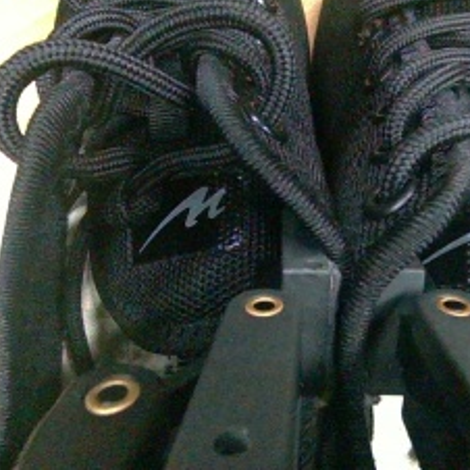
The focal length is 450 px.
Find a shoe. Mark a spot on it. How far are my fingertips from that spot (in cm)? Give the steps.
Where the fingertips would meet: at (329, 250), depth ≈ 11.4 cm
Shoe: at (163, 152), depth ≈ 9.7 cm
Forward = object depth − fingertip depth = 9.7 − 11.4 = -1.7 cm
Right of the fingertips ≈ -3.7 cm
Down from the fingertips ≈ -2.2 cm
Total distance = √(forward² + right² + down²) = √((-1.7)² + (-3.7)² + (-2.2)²) = 4.6 cm
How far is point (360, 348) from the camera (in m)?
0.081
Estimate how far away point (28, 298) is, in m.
0.085
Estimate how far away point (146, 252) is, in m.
0.099
